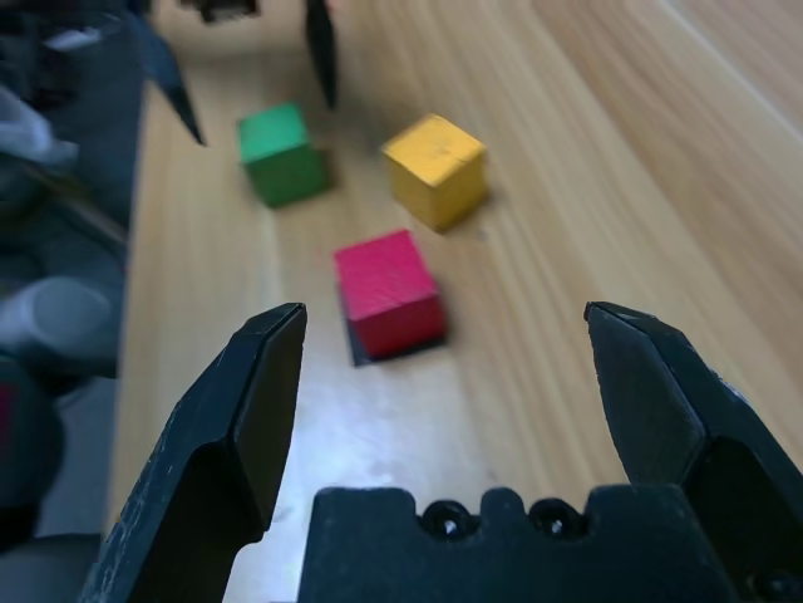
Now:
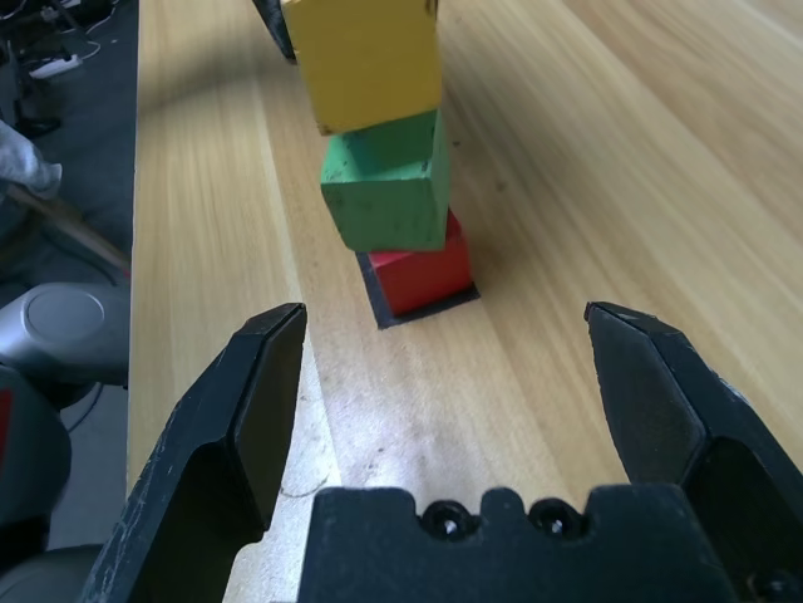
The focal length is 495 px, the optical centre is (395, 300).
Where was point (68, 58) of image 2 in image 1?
[84, 30]
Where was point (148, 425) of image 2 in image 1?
[135, 441]
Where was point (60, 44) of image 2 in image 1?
[79, 15]
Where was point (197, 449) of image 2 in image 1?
on the gripper
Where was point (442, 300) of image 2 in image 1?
[413, 345]
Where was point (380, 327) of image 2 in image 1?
[353, 366]
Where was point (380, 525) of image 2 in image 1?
on the gripper
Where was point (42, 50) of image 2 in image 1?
[59, 19]
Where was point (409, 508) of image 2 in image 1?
on the gripper
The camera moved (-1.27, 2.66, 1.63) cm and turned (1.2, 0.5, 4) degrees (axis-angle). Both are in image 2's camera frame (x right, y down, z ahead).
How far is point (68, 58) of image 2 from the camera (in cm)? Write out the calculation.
Match in image 1: (84, 30)
Lens distortion: small
Corrected for the turn = (84, 30) rotated by (-1.2, -0.5, -4) degrees = (64, 64)
Parallax in y = 64 - 58 = 6 px, too small to triangulate
Estimated depth ~ 214.2 cm
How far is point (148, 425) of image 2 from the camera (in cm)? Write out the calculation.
Match in image 1: (135, 441)
Lens distortion: small
Corrected for the turn = (135, 441) rotated by (-1.2, -0.5, -4) degrees = (139, 471)
Parallax in y = 471 - 425 = 46 px
Pixels from centre = 471 - 300 = 171 px
Depth = (focal length * move down - pixels from centre * move ahead) / parallax = (495 * 2.66 - 171 * 1.63) / 46 = (1316.7 - 278.73) / 46 = 1037.97 / 46 = 22.6 cm
